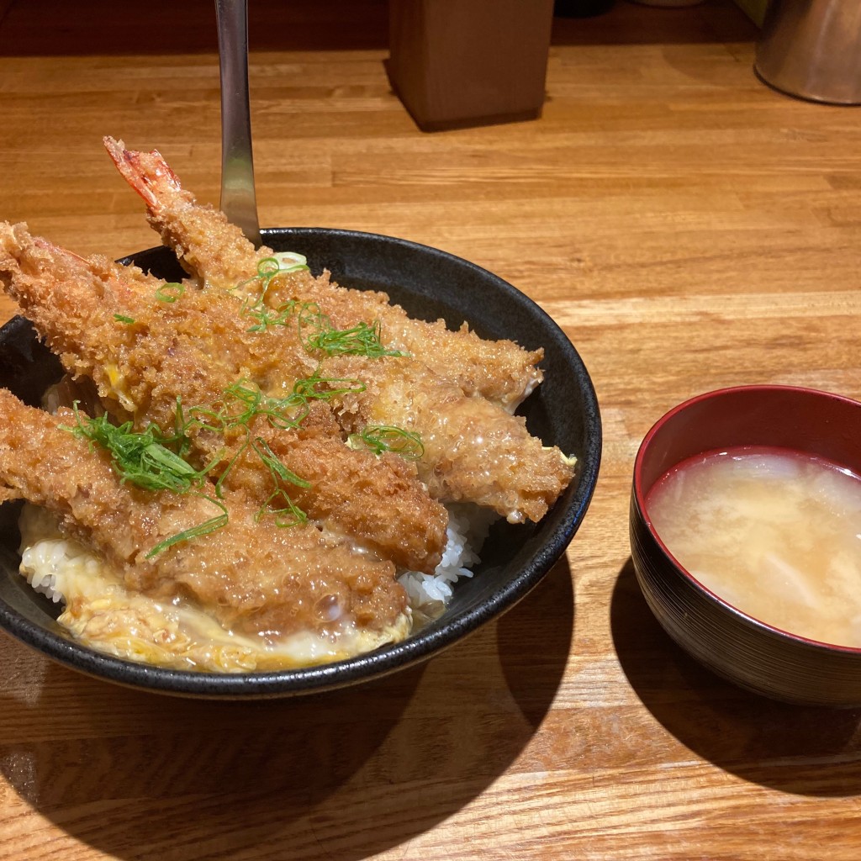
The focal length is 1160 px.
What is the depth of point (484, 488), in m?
0.290
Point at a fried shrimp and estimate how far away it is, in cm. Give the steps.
Pixel: (342, 306)
Edges: (104, 140), (528, 392)
Apparent span = sqrt((528 - 104)^2 + (392 - 140)^2) = 493 px
Physical span: about 14.0 cm
Distance from the camera = focal length * physical span / apparent span = 1160 * 14.0 / 493 = 32.9 cm
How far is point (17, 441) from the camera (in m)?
0.287
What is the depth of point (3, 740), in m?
0.282
